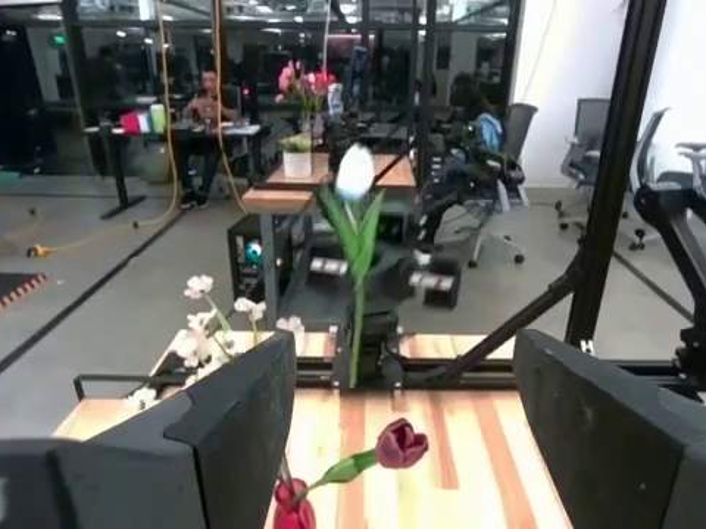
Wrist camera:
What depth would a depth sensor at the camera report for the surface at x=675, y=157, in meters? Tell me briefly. Somewhere near 3.59 m.
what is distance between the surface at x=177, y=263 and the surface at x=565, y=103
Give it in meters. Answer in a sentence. That's roughly 3.89 m.
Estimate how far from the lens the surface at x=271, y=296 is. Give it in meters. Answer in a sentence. I'd estimate 2.37 m.
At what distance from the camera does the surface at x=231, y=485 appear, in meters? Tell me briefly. 0.07 m, roughly.
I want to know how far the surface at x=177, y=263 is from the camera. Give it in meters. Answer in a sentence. The depth is 3.43 m.
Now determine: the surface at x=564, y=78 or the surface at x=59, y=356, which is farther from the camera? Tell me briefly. The surface at x=564, y=78, I'd say.
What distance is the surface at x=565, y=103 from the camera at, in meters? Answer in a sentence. The camera is 4.63 m from the surface at x=565, y=103.
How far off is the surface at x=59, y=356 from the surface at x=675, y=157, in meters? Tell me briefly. About 4.32 m, straight-line.
